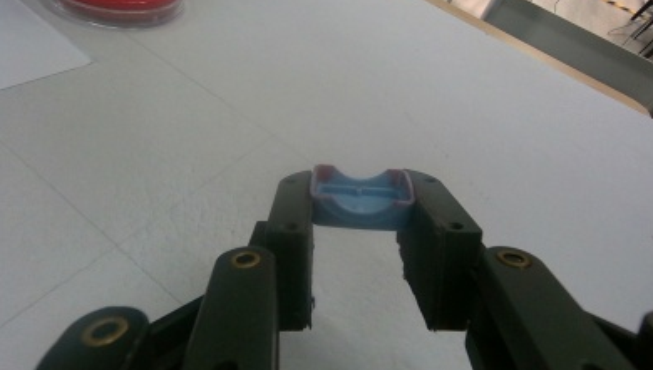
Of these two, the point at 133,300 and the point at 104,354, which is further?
the point at 133,300

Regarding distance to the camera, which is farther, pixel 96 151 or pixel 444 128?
pixel 444 128

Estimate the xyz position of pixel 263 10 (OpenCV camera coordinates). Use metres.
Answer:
(-0.049, -0.137, 0.282)

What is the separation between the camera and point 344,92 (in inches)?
9.42

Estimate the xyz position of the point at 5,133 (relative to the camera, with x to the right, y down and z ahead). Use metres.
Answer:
(-0.135, -0.022, 0.151)

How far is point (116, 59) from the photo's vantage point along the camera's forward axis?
0.200 metres

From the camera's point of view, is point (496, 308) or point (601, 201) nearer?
point (496, 308)

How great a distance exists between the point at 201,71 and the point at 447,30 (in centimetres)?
26.1

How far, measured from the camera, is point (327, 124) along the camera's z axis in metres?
0.213

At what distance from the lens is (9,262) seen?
4.71 inches

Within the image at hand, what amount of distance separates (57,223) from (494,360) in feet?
0.480

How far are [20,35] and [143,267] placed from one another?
0.158 metres

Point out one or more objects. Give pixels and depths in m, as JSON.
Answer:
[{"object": "blue cap", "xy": [359, 200], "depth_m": 0.089}]

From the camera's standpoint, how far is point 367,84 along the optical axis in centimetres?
25.3

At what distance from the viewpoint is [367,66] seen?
0.271 m

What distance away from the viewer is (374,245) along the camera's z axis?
0.164 metres

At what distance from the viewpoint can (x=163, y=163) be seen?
6.42 inches

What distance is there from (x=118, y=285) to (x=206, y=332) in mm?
93
